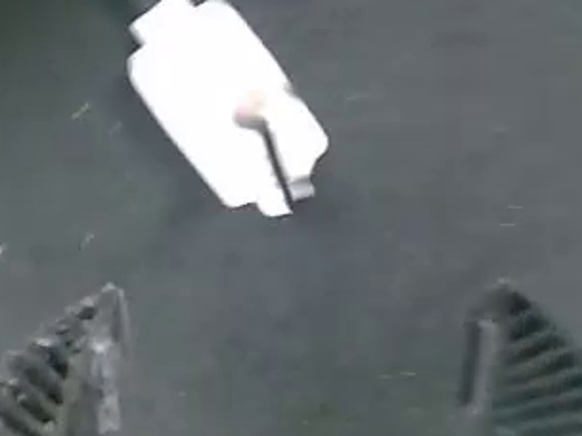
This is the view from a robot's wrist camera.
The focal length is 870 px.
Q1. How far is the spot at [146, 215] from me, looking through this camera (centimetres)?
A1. 25.0

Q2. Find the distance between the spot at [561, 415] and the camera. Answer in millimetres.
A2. 103

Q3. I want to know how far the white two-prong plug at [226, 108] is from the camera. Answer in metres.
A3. 0.244

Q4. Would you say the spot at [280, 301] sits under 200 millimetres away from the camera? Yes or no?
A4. no

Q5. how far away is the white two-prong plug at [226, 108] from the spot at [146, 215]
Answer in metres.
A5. 0.039

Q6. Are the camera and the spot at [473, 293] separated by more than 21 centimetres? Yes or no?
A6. yes

